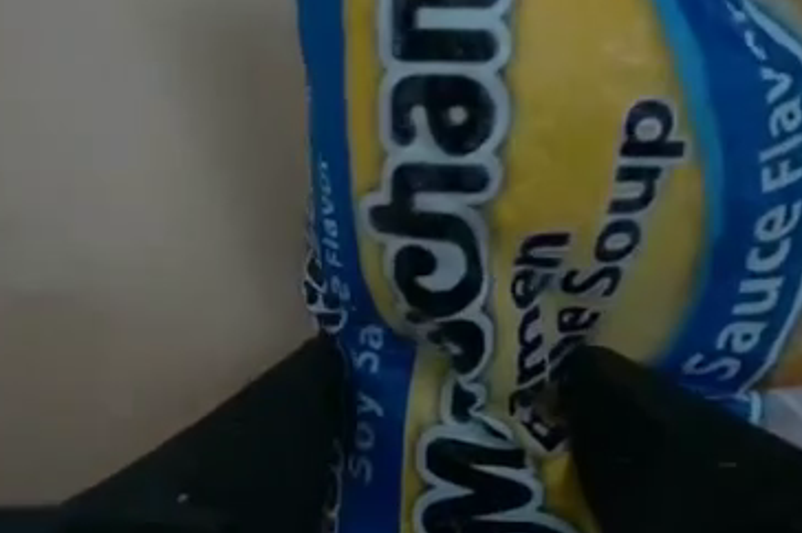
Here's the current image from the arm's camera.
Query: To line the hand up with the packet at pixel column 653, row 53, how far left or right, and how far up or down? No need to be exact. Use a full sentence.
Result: The planar move that aligns the end effector with the packet at pixel column 653, row 53 is 2 cm to the right and 5 cm up.
